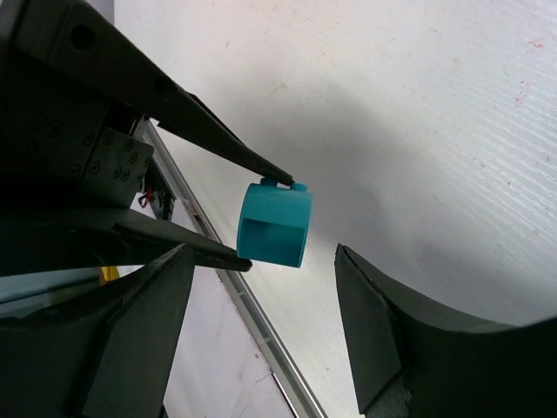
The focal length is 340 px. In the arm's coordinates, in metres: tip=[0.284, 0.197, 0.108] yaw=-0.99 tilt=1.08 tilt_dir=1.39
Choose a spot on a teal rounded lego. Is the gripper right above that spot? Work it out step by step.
Teal rounded lego: pixel (275, 215)
Where the gripper would land: (293, 245)
Gap right in the picture ≈ -0.006 m
Gap up in the picture ≈ 0.014 m
Picture right, in the arm's axes = (cos(yaw), sin(yaw)) = (cos(-0.99), sin(-0.99)) = (0.549, -0.836)
Picture up, in the arm's axes = (-sin(yaw), cos(yaw)) = (0.836, 0.549)
Move = gap right × picture right + gap up × picture up = -0.006 × (0.549, -0.836) + 0.014 × (0.836, 0.549) = (0.008, 0.013) m
Goal = tip + move = (0.284, 0.197) + (0.008, 0.013) = (0.292, 0.210) m
Distance to move = √(0.008² + 0.013²) = 0.015 m
Lined up (within 0.02 m)? 0.015 < 0.02, so yes
